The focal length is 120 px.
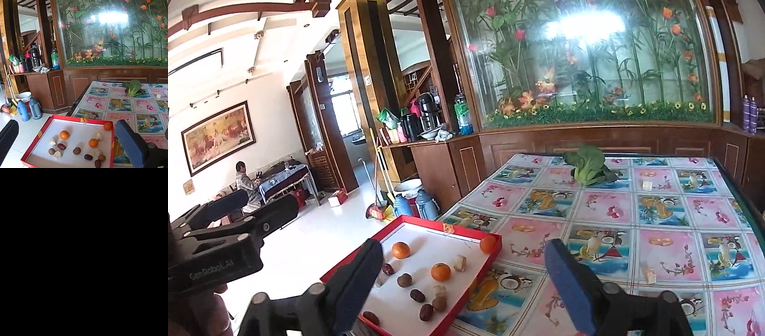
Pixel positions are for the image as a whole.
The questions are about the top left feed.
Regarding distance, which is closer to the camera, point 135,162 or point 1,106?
point 135,162

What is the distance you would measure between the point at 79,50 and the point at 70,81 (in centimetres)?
47.8

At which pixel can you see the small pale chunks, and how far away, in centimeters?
(99, 136), 36.6 centimeters

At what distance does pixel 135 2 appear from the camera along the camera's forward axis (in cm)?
115.9

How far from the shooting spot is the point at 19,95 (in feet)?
6.112

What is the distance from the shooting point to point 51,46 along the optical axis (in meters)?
1.704

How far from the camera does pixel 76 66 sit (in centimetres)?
164.4

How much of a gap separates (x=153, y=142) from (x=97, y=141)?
0.721 ft

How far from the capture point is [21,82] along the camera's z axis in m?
2.018

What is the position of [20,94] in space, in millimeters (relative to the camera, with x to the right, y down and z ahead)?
(-1165, 193, 1884)

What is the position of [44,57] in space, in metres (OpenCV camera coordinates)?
(-0.601, -0.421, 1.665)

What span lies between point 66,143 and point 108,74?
1.289 m

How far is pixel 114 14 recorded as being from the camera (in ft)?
4.300

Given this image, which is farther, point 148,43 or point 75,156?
point 148,43

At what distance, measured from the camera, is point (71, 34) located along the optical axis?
1543mm

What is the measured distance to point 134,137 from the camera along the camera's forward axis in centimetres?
8.0

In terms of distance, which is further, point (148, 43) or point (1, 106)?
point (1, 106)

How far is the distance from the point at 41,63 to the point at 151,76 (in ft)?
5.630
